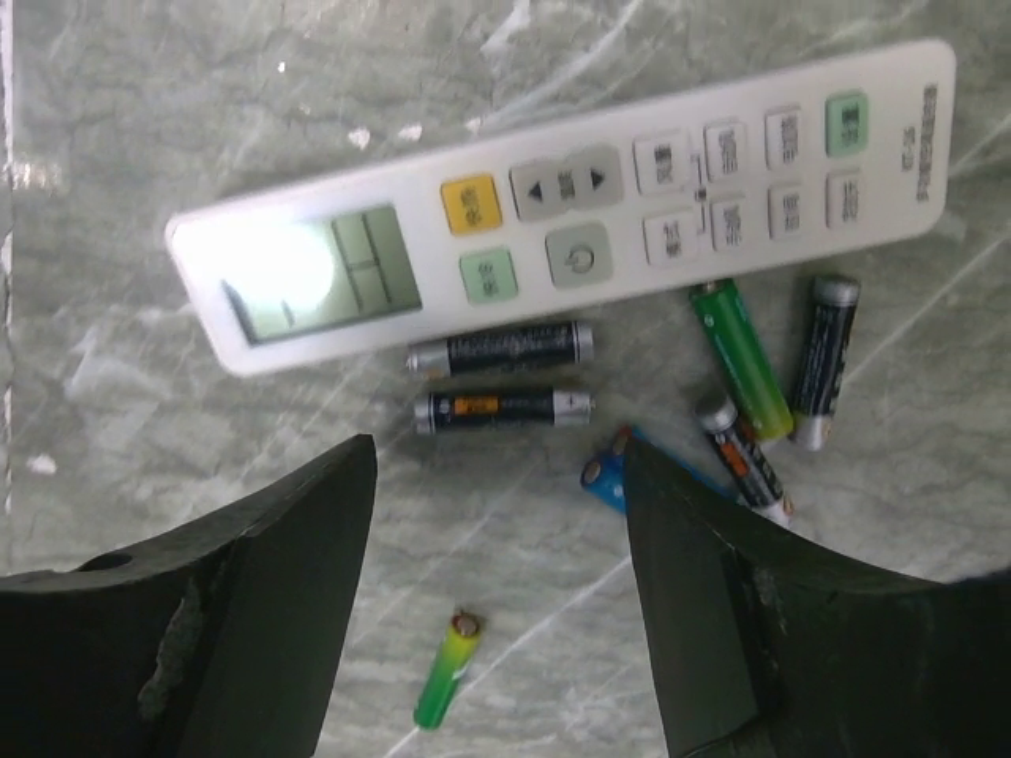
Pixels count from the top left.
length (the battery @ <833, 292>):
4.3 cm
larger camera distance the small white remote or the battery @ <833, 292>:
the battery
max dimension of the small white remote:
14.8 cm
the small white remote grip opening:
3.5 cm
